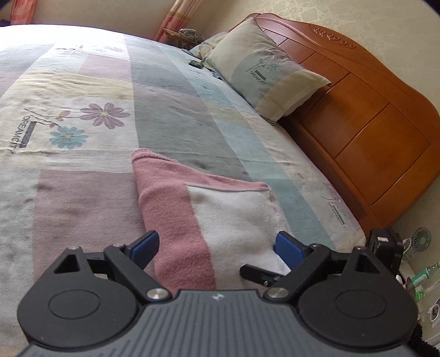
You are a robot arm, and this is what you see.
Depth comparison of the folded cloth located at (228,217) and the pillow located at (269,74): the farther is the pillow.
Depth comparison of the wooden headboard located at (357,123) and the patterned bed sheet located at (82,137): the farther is the wooden headboard.
Depth comparison of the spot at (175,145) and the spot at (359,253): the farther is the spot at (175,145).
Depth comparison of the spot at (290,193) and the spot at (369,131): the farther is the spot at (369,131).
Depth comparison of the spot at (231,83) and the spot at (339,171): the farther is the spot at (231,83).
The camera is separated from the spot at (153,90) by 54.0 centimeters.
The distance of the patterned bed sheet located at (82,137) from the wooden headboard located at (357,123) is about 97.9 centimeters.
